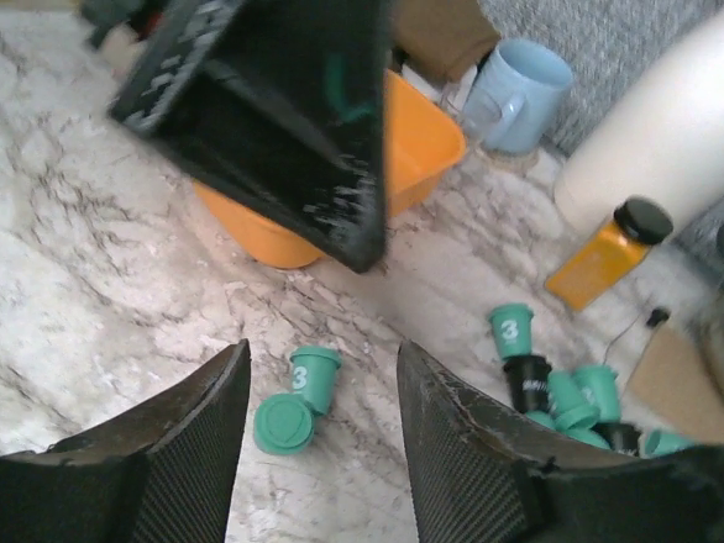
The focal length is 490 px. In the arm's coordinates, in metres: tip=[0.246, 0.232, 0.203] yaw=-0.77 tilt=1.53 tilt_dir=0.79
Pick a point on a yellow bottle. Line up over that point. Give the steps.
Yellow bottle: at (640, 225)
Spot straight below the gripper: (258, 511)
Error right in the image ≈ 0.265 m
Error up in the image ≈ 0.196 m
Image right, in the arm's axes = (cos(yaw), sin(yaw)) = (cos(-0.77), sin(-0.77)) = (0.718, -0.696)
Image up, in the arm's axes = (-sin(yaw), cos(yaw)) = (0.696, 0.718)
Move = error right × image right + error up × image up = 0.265 × (0.718, -0.696) + 0.196 × (0.696, 0.718) = (0.327, -0.044) m
Goal = tip + move = (0.246, 0.232) + (0.327, -0.044) = (0.573, 0.188) m
Distance to move = √(0.327² + (-0.044)²) = 0.330 m
Lined up to begin with (within 0.02 m)? 0.330 ≥ 0.02, so no
